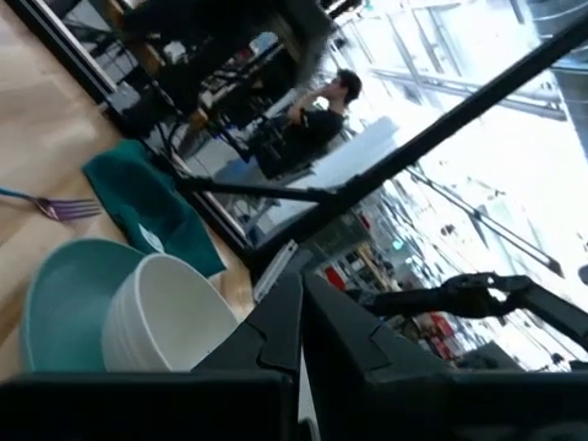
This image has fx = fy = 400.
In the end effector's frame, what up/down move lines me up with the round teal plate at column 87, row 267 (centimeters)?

Go 10.3 centimeters down.

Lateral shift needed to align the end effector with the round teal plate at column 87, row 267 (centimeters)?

Should be 17.6 centimeters left.

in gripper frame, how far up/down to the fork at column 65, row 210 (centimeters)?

The up/down offset of the fork at column 65, row 210 from the tool axis, in the gripper frame, is 7.2 centimeters down.

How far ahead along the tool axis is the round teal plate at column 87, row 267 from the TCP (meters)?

That'd be 0.224 meters.

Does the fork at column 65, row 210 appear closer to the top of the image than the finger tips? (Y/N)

Y.

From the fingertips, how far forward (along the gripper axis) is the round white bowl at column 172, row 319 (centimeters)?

Approx. 22.5 centimeters.

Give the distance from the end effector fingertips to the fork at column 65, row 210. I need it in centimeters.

Approximately 37.9 centimeters.

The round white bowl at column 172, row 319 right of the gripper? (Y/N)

N.

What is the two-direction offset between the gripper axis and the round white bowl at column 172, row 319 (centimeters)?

Move the gripper 10.4 centimeters left and 15.7 centimeters down.

